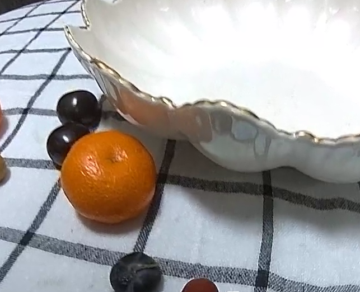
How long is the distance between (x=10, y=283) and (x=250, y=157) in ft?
0.418

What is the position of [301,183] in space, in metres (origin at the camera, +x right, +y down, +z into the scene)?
(0.068, 0.020, 0.185)

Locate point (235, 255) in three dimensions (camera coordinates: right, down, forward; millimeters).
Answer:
(26, 50, 152)

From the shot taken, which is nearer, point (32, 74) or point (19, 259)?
point (19, 259)

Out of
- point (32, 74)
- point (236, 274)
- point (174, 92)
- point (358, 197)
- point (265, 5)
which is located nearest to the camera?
point (236, 274)

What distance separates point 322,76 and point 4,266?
267 mm

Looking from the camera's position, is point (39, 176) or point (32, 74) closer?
point (39, 176)

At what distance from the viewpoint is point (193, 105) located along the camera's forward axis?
127 millimetres

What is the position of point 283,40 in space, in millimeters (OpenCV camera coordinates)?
(97, -105, 312)

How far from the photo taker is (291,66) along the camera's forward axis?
27.9 centimetres

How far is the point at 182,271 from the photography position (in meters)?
0.147

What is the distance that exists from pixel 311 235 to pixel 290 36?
0.220 meters

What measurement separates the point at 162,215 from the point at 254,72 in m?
0.152

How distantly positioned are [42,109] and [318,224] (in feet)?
0.681

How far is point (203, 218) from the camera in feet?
0.559

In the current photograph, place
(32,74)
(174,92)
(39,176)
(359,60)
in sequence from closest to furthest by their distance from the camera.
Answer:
(39,176), (174,92), (359,60), (32,74)

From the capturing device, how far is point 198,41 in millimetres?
307

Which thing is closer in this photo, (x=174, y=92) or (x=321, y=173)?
(x=321, y=173)

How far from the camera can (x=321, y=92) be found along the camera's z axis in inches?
9.80

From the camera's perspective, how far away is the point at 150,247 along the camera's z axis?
15.8cm

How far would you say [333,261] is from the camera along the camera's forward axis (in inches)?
5.72

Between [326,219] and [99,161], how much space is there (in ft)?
0.383

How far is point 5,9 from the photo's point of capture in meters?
0.608
